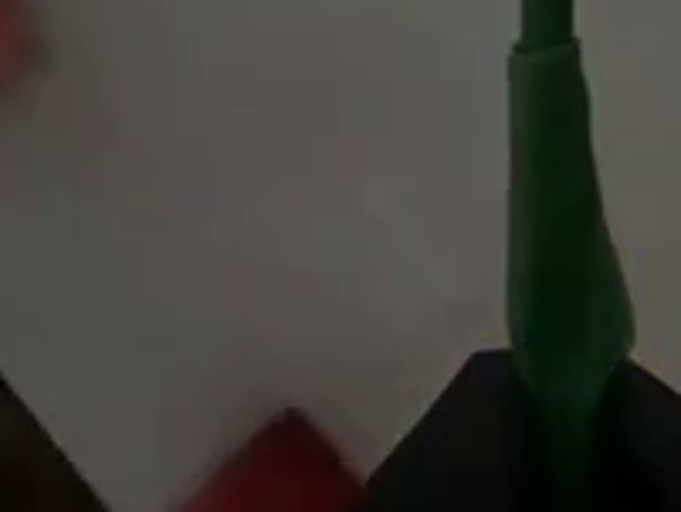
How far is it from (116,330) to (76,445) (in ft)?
0.230

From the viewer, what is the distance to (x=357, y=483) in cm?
31.6

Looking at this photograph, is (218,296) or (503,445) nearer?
(503,445)

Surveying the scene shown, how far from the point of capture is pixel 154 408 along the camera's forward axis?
36.9 cm

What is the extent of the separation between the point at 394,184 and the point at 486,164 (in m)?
0.029

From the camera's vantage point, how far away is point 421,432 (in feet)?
0.284

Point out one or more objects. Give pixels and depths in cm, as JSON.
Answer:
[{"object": "green flower stem", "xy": [550, 357], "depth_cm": 9.3}]

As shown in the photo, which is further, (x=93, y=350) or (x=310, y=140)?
(x=93, y=350)

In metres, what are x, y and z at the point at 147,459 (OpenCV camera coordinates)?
(-0.064, 0.068, 0.385)

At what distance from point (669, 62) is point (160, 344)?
198 millimetres

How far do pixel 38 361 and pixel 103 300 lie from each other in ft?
0.177

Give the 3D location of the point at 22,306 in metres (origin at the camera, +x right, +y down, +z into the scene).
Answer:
(-0.109, 0.017, 0.396)

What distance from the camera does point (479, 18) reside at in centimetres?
23.5

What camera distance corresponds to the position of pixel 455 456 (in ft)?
0.266

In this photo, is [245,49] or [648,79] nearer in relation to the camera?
[648,79]

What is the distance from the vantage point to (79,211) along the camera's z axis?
0.352m

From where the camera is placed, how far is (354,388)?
12.18 inches

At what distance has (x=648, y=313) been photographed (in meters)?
0.238
